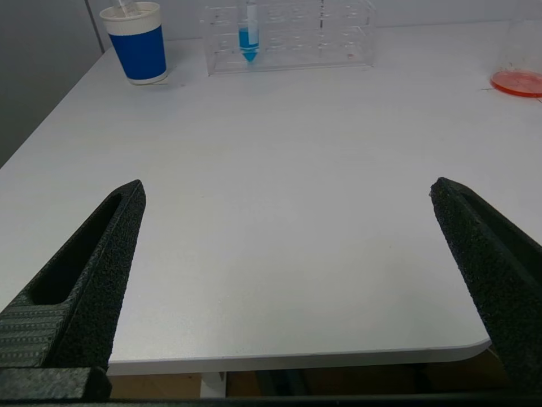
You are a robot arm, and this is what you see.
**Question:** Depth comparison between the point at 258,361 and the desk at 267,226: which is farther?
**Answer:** the desk at 267,226

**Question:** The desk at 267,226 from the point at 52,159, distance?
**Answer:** about 25.7cm

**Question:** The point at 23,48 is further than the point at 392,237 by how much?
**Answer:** about 44.3cm

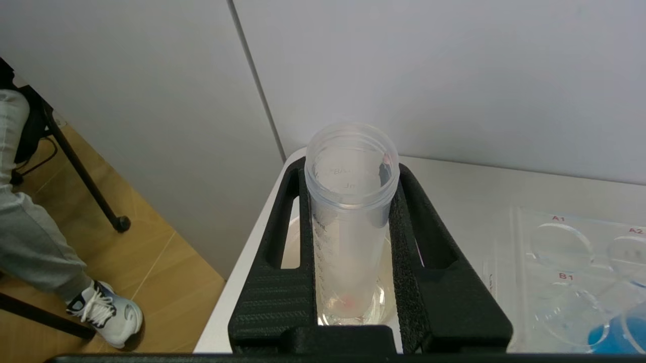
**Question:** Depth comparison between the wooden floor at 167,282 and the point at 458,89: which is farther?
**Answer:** the wooden floor at 167,282

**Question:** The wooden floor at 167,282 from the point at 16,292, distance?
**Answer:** about 60.3cm

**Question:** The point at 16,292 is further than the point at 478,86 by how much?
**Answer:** about 92.7cm

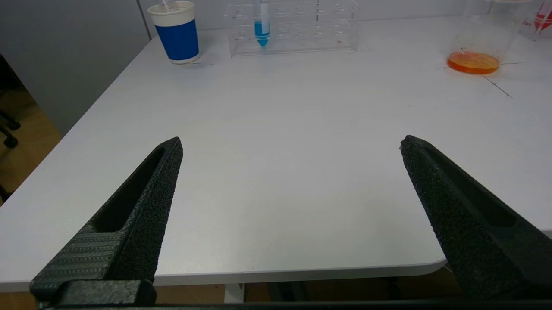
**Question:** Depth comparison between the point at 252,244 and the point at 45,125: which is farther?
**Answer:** the point at 45,125

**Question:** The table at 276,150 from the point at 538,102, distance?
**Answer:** about 34.8cm

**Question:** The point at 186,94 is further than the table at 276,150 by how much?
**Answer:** about 11.0cm

